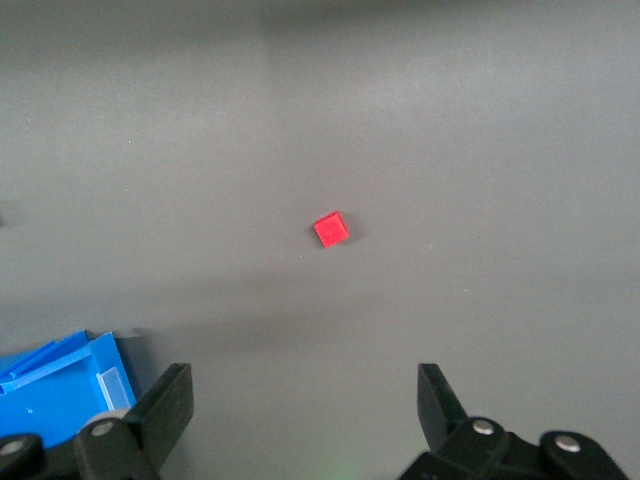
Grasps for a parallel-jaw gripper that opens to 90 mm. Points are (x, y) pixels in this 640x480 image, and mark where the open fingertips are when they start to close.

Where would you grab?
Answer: [[313, 238], [350, 218]]

